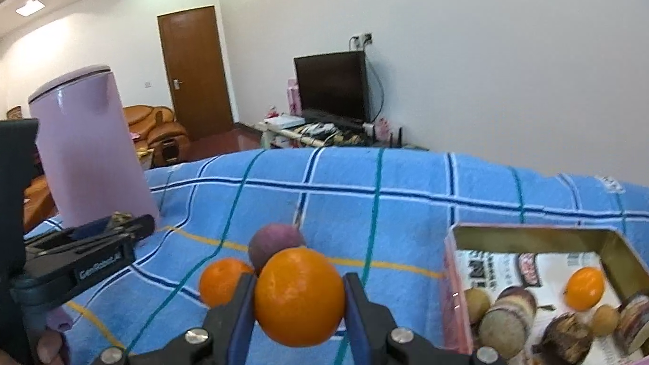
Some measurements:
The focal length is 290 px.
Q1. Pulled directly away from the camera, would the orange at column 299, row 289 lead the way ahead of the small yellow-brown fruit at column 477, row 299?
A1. no

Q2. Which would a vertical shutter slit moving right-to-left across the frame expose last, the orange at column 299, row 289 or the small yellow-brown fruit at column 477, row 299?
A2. the orange

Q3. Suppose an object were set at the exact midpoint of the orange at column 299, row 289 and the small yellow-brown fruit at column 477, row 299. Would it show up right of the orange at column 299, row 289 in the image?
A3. yes

